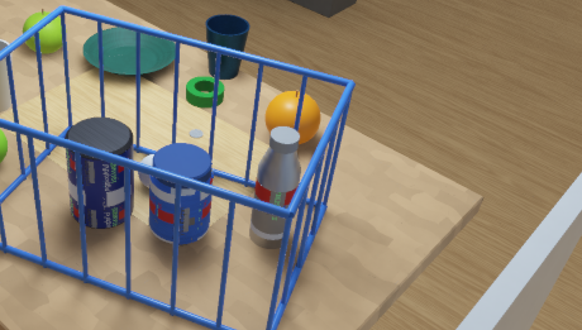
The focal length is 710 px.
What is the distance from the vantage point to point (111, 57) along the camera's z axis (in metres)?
1.068

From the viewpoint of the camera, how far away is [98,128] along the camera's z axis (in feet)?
2.480

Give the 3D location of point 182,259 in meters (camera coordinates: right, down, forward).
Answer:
(-0.119, 0.105, 0.774)

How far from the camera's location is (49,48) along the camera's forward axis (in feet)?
3.400

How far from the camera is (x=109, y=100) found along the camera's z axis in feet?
3.236

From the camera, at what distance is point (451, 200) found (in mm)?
918

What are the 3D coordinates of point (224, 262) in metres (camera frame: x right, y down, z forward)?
(-0.060, 0.088, 0.642)

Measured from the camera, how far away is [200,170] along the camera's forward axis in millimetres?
743

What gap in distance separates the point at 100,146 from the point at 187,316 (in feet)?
0.656

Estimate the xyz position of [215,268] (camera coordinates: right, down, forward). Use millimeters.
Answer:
(-82, 113, 771)

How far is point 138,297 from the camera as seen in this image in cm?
71.3

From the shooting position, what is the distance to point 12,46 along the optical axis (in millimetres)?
727

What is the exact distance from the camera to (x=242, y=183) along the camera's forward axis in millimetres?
880
